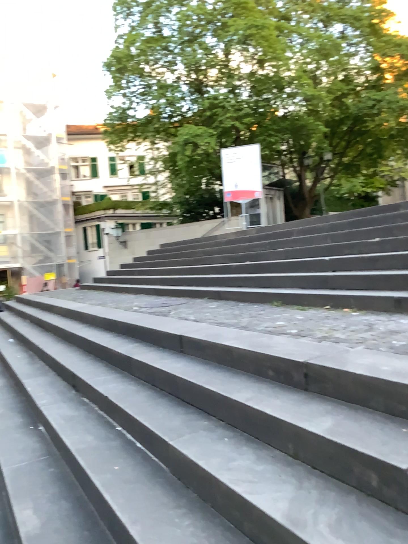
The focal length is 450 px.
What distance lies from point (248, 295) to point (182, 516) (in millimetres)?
3343

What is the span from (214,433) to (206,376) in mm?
571

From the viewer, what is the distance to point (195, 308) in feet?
15.4

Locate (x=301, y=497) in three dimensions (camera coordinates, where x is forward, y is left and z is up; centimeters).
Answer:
(150, -33, -77)

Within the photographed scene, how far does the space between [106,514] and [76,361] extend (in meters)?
2.34

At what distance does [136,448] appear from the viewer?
2387mm

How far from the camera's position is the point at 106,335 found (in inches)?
174

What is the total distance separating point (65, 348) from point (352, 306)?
2.97 metres

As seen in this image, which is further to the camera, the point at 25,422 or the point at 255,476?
the point at 25,422

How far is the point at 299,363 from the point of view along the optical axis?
2180 millimetres

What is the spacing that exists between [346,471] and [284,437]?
326mm

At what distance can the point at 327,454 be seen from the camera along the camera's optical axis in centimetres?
162

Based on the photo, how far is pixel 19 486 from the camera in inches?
95.4

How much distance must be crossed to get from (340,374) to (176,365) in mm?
1335

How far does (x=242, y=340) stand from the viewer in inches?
112

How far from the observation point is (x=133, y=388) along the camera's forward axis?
119 inches

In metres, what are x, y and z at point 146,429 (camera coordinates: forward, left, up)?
(2.36, 0.30, -0.86)

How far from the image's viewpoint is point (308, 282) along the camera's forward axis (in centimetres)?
475

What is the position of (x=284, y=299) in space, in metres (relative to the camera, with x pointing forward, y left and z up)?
(4.53, -0.83, -0.34)
